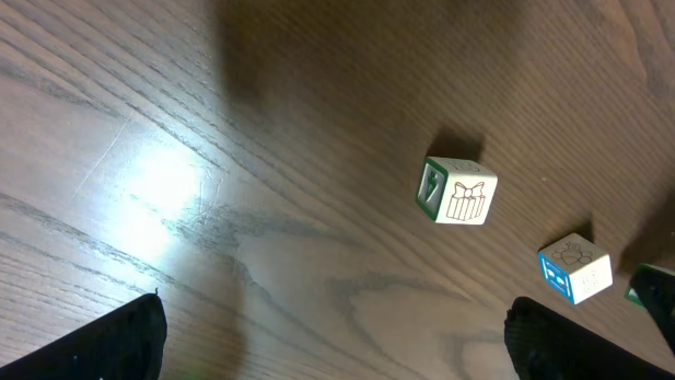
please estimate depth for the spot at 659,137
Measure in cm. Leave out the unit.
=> 24.1
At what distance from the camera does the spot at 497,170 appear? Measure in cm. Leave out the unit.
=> 22.3
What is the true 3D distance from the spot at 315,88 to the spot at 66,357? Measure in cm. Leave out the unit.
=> 14.9
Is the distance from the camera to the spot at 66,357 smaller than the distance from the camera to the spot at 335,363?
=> yes
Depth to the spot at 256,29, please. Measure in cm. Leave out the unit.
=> 16.6
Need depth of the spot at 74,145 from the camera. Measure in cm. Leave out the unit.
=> 16.8
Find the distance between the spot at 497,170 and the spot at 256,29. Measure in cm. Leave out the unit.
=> 16.3
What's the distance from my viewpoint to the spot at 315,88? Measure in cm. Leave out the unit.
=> 18.1
